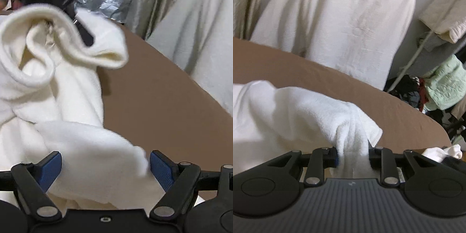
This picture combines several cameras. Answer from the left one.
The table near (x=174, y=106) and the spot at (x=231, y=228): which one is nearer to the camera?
the spot at (x=231, y=228)
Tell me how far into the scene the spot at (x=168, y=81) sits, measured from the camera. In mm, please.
441 millimeters
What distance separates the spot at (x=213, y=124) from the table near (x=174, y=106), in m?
0.085 meters
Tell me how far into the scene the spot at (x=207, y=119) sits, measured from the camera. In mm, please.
355 millimeters
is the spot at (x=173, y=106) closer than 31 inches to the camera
yes
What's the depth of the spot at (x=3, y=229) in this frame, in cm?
4.4 centimeters
